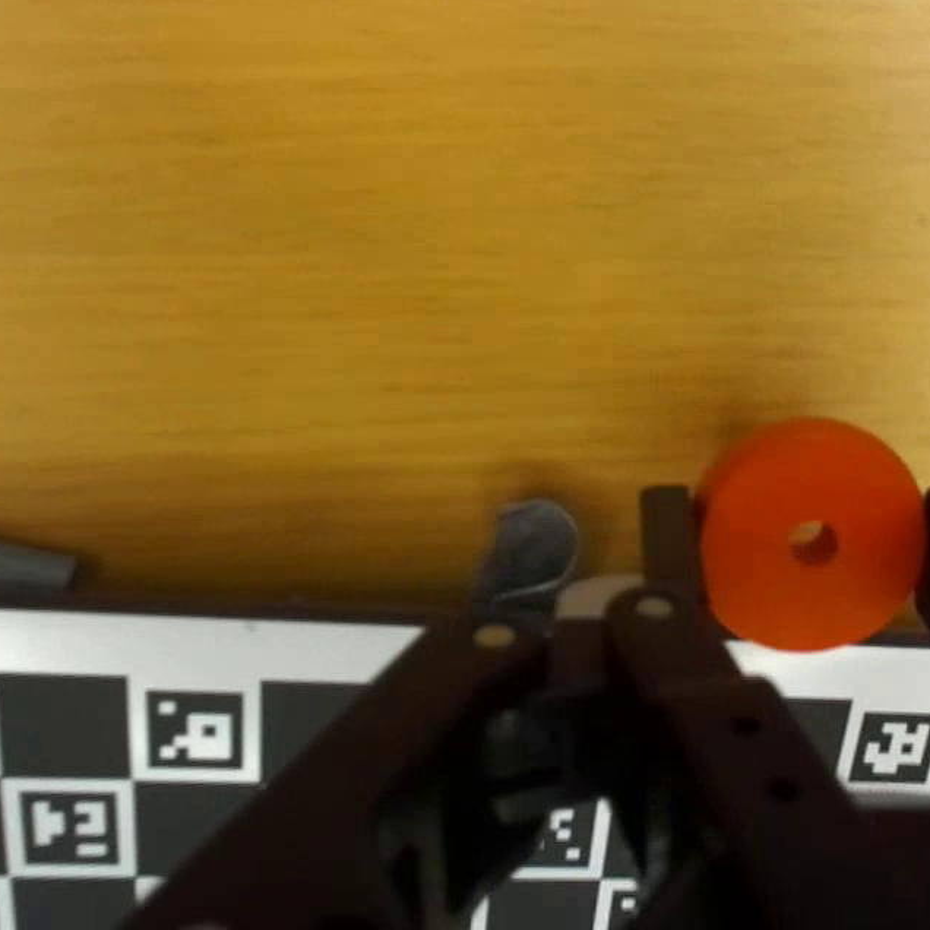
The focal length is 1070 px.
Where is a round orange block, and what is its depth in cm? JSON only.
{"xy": [812, 499], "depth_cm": 16.1}
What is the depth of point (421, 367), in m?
0.182
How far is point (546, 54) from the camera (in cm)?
17.0
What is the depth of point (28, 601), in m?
0.164
